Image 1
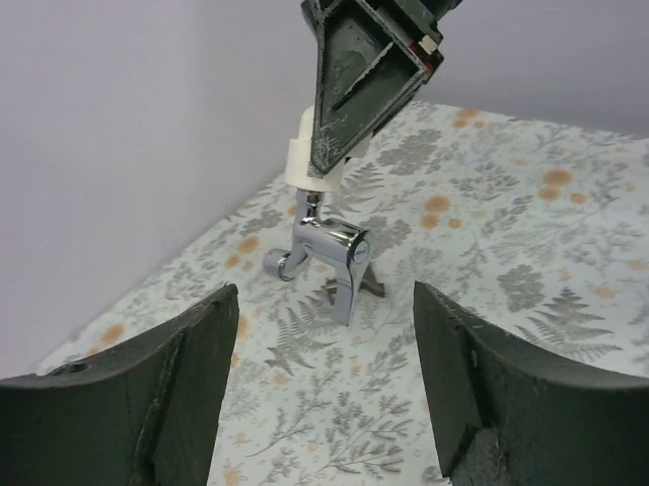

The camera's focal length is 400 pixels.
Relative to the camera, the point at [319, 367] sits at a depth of 0.491 m.
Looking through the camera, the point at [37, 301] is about 0.610 m away.
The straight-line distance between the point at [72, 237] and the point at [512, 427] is 0.698 m.
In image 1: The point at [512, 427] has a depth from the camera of 0.069 m.
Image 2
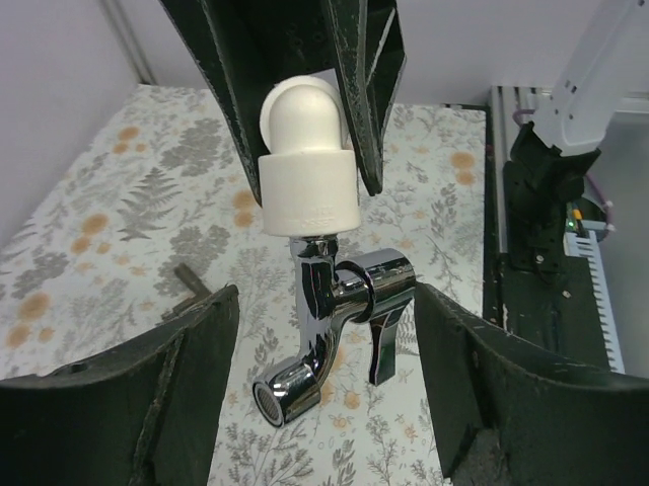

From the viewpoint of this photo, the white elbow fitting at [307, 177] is 0.136 m away.
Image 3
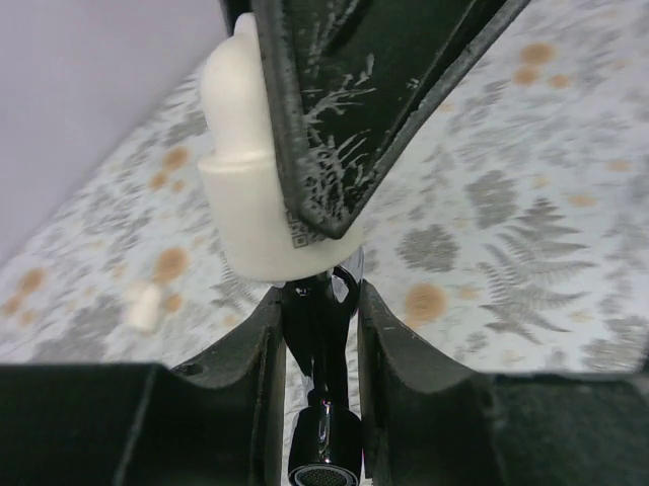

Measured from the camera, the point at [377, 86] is 0.076 m away.
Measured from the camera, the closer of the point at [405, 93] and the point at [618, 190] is the point at [405, 93].
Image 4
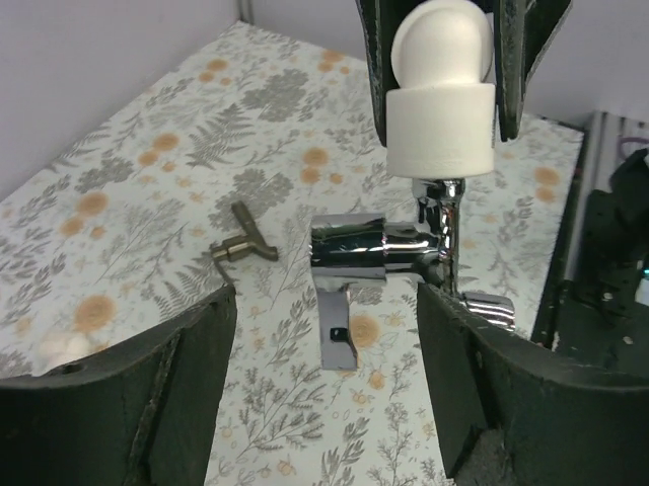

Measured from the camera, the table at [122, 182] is 0.576 m away.
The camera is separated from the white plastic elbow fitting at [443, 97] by 0.123 m.
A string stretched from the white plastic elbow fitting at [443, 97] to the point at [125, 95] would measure 0.707 m.
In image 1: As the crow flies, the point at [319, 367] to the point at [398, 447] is 0.133 m.
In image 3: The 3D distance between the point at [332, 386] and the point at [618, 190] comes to 0.425 m.
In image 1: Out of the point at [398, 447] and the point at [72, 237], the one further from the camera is the point at [72, 237].
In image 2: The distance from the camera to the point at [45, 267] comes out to 0.578 m.
